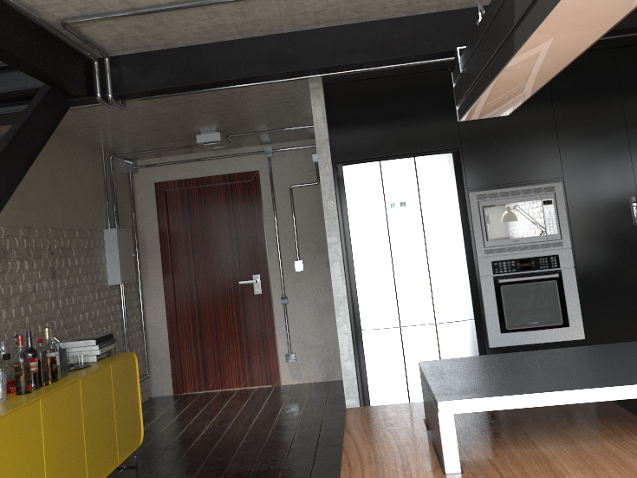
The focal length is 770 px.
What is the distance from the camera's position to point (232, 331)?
807cm

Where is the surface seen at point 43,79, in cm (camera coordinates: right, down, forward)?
(-127, -74, 344)

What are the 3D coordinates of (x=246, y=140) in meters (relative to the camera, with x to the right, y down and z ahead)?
(-0.72, -0.98, 7.59)

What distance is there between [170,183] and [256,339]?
1865mm

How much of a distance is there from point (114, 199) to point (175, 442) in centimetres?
250

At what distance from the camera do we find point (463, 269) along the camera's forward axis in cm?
498

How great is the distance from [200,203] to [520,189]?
4043 millimetres

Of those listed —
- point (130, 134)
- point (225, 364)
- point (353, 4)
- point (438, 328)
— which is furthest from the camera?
point (225, 364)

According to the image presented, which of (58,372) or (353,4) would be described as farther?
(58,372)

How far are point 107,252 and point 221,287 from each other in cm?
146

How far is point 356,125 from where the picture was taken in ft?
16.5

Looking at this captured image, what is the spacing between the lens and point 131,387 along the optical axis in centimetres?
536

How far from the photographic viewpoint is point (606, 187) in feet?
16.2

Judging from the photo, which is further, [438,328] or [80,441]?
[438,328]

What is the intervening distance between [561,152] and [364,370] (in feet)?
6.53

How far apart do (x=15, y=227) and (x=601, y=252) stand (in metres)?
3.86

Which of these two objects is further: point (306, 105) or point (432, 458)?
point (306, 105)

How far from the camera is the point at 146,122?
596cm

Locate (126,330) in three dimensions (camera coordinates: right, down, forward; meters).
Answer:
(-1.84, 0.87, 7.37)

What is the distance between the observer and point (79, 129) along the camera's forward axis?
593 centimetres

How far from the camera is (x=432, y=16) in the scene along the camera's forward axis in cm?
384

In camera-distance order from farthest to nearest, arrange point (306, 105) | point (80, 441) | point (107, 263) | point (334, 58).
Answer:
point (107, 263), point (306, 105), point (80, 441), point (334, 58)

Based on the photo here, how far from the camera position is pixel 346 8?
11.8ft
